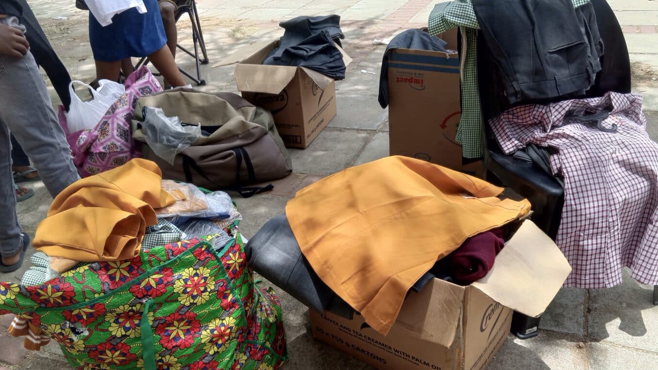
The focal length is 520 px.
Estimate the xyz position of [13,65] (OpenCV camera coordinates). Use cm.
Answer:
(-129, -49, 216)

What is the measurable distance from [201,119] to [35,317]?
6.36 feet

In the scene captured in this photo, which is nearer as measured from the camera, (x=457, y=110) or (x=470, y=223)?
(x=470, y=223)

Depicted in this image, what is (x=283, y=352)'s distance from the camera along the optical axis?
2015mm

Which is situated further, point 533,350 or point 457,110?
point 457,110

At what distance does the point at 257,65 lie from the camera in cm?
339

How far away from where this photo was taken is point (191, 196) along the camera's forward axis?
202cm

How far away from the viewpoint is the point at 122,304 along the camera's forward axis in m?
1.55

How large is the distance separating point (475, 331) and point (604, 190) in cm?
73

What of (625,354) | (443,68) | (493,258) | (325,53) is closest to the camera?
(493,258)

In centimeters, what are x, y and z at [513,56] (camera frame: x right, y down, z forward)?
(76, -53, 214)

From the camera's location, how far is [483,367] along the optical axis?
1861 mm

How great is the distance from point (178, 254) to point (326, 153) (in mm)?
2032

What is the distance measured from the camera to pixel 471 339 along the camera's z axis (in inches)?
64.7

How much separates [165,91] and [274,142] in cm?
81

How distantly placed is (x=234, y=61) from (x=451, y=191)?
2061 millimetres

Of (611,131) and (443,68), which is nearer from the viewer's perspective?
(611,131)

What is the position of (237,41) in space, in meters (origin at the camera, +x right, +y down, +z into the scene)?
(-1.06, -1.66, 6.09)

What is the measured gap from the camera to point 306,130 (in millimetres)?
3618

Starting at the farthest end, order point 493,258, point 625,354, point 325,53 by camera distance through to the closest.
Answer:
point 325,53 > point 625,354 > point 493,258

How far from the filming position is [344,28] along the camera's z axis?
6150 mm

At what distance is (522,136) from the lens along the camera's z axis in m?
2.22

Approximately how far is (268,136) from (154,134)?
2.18 feet
